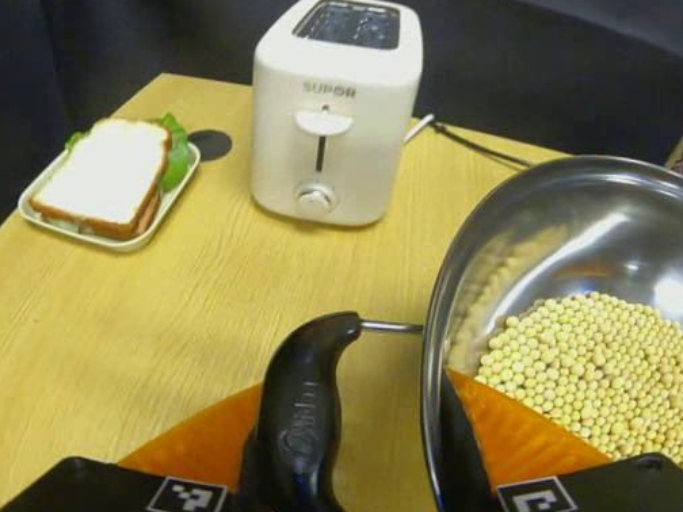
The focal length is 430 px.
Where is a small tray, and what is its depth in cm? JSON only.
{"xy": [37, 220], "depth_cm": 26.7}
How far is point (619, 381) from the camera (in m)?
0.17
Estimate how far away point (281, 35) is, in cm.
28.4
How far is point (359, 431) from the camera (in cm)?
22.1
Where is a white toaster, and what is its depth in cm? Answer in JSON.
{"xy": [339, 50], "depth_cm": 27.6}
